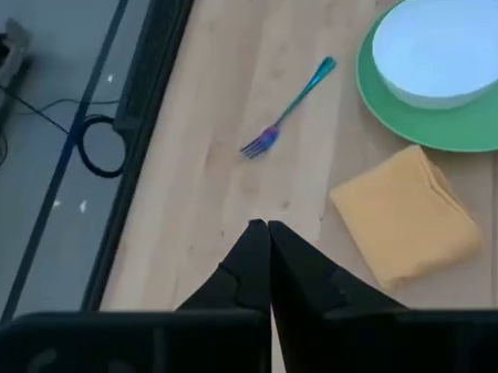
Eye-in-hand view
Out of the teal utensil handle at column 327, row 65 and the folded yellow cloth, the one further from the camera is the teal utensil handle.
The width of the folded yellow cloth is 11.2 centimetres.
